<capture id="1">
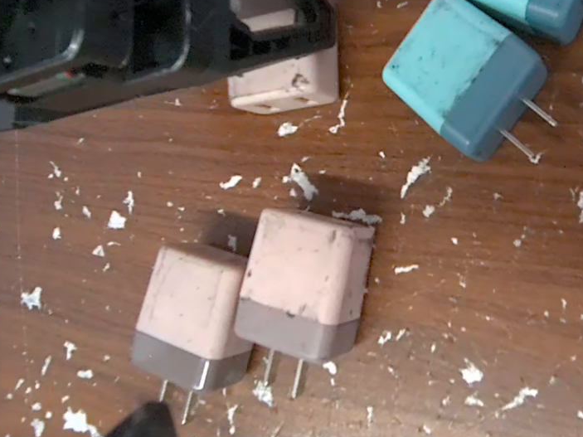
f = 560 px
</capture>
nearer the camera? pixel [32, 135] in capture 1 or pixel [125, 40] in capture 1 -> pixel [125, 40] in capture 1
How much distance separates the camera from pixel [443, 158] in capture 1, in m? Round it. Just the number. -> 0.21
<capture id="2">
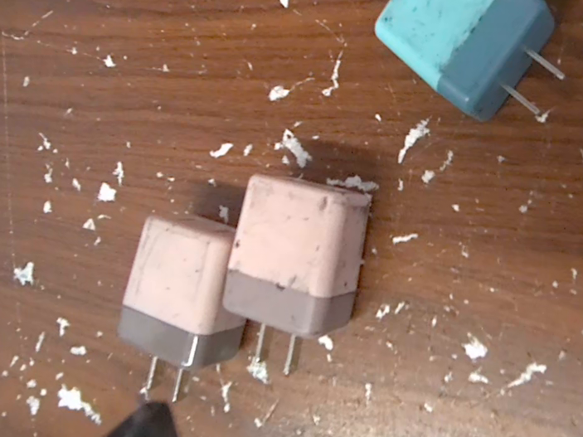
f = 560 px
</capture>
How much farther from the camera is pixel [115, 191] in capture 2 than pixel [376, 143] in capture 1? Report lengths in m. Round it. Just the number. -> 0.05
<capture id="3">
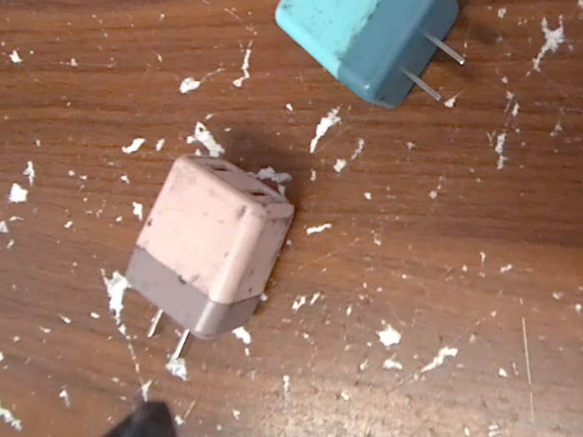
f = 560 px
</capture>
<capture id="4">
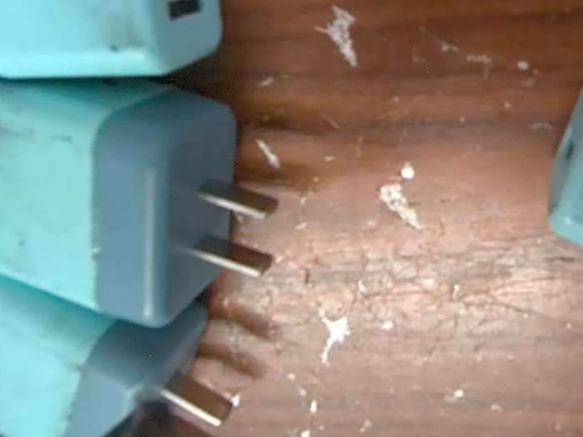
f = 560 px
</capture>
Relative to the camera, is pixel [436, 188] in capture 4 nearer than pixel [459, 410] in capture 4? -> yes
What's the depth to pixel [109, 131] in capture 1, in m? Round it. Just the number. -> 0.30
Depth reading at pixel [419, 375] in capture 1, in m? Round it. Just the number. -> 0.22
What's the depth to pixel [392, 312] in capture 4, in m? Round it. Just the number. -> 0.14
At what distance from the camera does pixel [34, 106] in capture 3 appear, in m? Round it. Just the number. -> 0.28
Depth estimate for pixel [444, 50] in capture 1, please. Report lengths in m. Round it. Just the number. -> 0.19
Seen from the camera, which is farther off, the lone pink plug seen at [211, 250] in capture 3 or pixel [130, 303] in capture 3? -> pixel [130, 303] in capture 3
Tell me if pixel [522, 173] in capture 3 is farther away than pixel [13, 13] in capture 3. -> no
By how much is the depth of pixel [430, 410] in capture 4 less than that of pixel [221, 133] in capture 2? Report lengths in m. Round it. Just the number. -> 0.10
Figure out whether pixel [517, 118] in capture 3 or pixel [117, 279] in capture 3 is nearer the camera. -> pixel [517, 118] in capture 3
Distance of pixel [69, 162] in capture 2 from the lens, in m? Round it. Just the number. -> 0.30
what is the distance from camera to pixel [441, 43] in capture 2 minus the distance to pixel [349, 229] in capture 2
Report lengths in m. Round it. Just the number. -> -0.03
